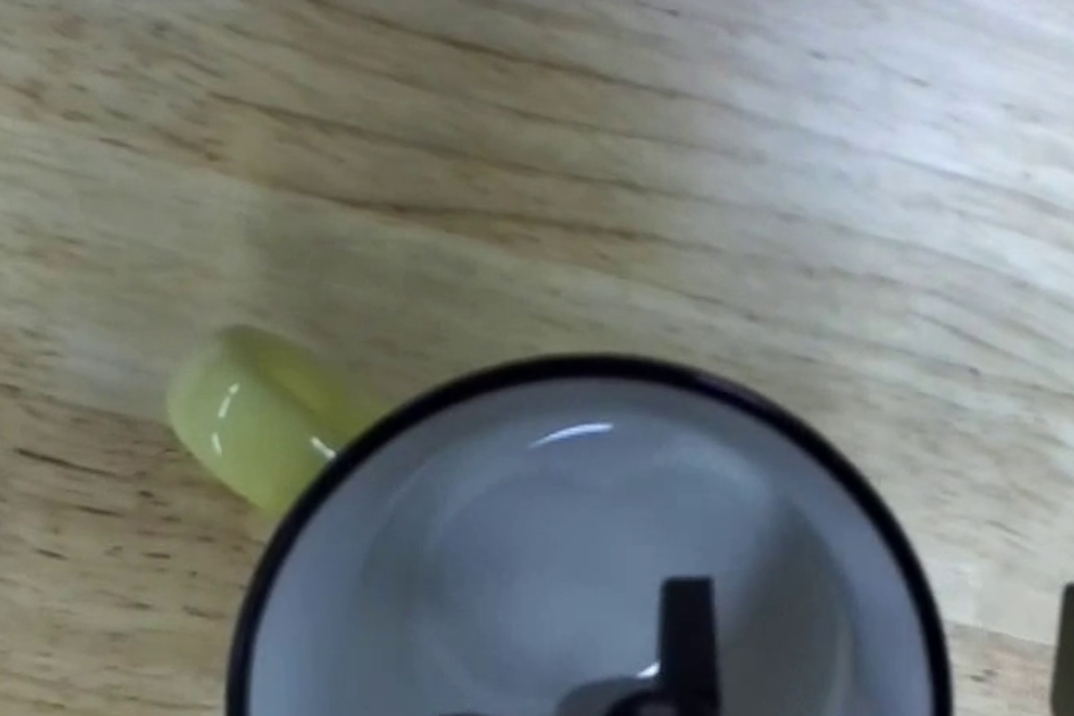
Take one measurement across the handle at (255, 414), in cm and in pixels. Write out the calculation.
Real size ≈ 2.9 cm
Endpoints: (205, 466), (312, 357)
Apparent size = √((312 - 205)² + (466 - 357)²) = 153 px
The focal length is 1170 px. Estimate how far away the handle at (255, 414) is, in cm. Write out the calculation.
Depth = focal length × real size / apparent size = 1170 × 2.9 / 153 = 22.2 cm
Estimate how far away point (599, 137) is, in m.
0.227
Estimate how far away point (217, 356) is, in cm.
21.6
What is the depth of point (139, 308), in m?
0.229
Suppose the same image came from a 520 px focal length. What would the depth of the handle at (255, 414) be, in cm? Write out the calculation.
Depth = focal length × real size / apparent size = 520 × 2.9 / 153 = 9.9 cm
